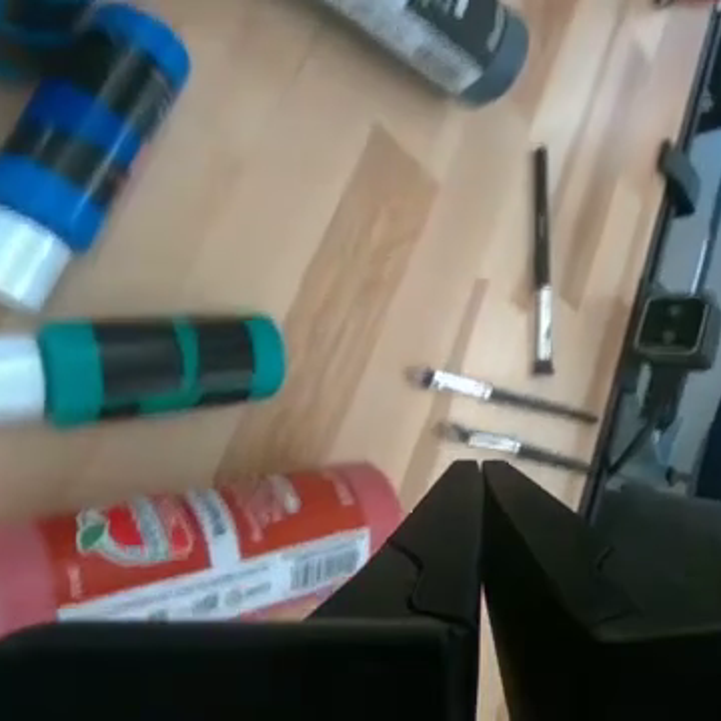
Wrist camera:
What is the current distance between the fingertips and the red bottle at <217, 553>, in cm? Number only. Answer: 12.5
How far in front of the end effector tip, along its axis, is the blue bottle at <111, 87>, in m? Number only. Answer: 0.115
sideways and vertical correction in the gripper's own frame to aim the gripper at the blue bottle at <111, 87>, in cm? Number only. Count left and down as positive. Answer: (10.8, -6.9)
